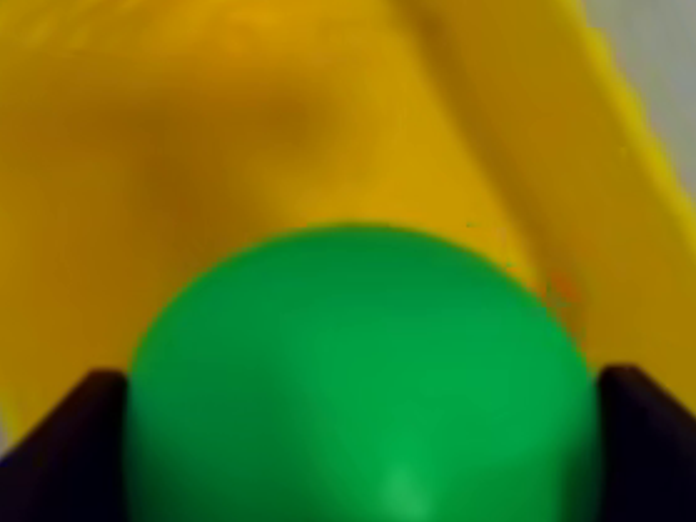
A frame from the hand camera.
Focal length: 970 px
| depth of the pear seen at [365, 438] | 11.0 centimeters |
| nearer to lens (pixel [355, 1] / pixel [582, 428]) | pixel [582, 428] |
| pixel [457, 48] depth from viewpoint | 31.1 centimeters |
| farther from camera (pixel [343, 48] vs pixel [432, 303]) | pixel [343, 48] |
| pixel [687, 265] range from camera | 22.2 centimeters |
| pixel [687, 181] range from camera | 32.3 centimeters |
